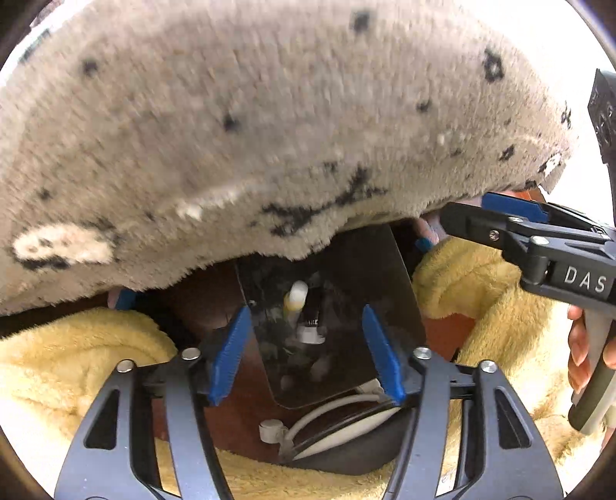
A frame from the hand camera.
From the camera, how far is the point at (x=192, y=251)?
roughly 15.5 centimetres
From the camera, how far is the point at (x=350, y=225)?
roughly 23.2 centimetres
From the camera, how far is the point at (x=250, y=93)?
roughly 7.1 centimetres
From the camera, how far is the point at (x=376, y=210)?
roughly 19.6 centimetres
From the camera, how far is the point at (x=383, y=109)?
roughly 9.6 centimetres
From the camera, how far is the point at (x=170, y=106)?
roughly 6.2 centimetres
